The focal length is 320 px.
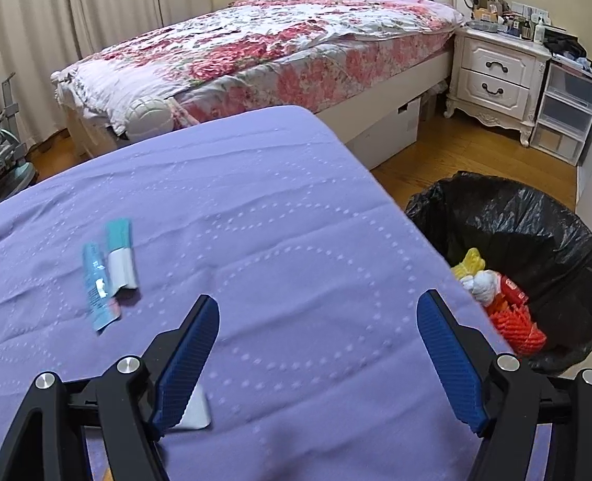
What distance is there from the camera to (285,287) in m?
0.201

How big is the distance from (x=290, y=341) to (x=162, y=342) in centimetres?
9.7

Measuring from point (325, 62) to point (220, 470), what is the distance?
2.959 ft

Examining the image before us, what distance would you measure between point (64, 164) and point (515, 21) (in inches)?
122.84

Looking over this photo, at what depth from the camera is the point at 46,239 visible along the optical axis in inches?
10.36

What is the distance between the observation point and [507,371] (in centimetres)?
6.5

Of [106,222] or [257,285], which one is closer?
[257,285]

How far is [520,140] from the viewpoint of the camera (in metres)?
1.439

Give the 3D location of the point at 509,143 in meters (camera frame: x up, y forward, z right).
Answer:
(0.521, 1.429, 1.175)

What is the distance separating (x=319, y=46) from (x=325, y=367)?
0.863m

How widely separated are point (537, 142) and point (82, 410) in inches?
78.29

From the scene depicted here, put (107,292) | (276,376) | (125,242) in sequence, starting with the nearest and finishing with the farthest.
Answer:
(276,376) < (107,292) < (125,242)

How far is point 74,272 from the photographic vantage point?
0.746 ft

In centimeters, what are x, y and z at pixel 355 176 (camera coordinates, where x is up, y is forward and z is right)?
(5.5, 27.0, 5.2)

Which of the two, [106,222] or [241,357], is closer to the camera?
[241,357]

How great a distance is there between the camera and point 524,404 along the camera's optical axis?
0.053 metres

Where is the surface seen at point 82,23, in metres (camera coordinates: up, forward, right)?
(1.700, 1.718, -1.791)

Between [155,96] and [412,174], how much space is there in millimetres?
1111

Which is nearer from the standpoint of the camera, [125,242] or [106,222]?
[125,242]

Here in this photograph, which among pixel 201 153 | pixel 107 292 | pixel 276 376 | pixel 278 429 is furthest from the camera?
pixel 201 153

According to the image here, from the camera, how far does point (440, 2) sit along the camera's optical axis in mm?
1449

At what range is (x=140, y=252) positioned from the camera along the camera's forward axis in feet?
0.776

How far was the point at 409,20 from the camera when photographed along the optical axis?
104.6cm
